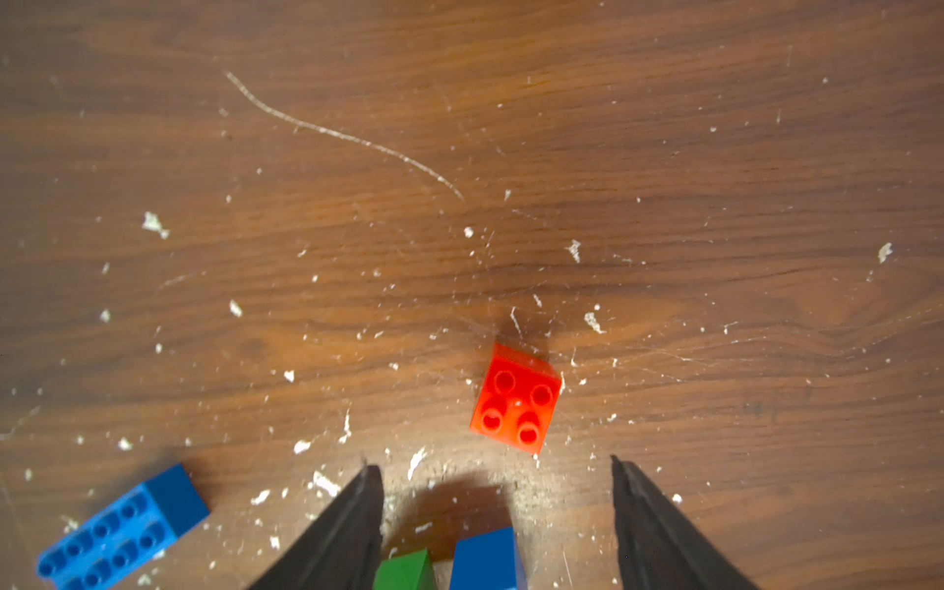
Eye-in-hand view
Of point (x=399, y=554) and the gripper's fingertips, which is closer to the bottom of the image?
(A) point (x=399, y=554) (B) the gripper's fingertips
A

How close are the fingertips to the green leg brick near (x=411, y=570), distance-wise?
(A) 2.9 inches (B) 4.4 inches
B

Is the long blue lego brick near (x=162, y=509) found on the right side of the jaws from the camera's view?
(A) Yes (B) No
B

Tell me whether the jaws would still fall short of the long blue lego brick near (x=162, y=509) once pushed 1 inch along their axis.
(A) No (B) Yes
B

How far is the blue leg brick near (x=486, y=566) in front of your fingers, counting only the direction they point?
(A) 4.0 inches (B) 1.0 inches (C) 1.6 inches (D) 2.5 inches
B

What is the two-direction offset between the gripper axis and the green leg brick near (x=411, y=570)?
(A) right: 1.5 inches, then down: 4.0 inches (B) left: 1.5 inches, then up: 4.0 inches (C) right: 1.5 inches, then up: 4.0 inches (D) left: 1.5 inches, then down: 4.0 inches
D

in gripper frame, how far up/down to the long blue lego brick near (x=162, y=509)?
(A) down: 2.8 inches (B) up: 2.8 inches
A

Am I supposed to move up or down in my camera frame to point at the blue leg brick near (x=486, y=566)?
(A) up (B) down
B

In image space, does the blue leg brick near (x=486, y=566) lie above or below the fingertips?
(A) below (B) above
A

